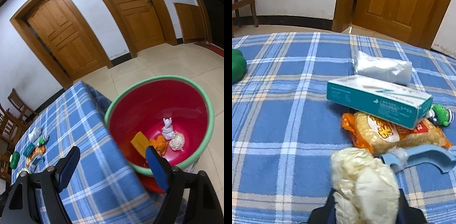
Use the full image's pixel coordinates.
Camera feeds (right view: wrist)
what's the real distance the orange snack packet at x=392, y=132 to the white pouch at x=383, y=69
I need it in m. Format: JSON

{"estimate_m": 0.100}

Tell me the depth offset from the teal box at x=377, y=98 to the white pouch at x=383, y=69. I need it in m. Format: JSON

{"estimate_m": 0.073}

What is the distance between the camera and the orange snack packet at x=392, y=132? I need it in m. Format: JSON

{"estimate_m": 0.143}

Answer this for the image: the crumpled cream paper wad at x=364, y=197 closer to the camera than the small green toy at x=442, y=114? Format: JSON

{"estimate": true}

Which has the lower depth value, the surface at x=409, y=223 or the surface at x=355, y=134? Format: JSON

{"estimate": "surface at x=409, y=223"}

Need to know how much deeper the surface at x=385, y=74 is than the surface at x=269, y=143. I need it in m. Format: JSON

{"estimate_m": 0.065}

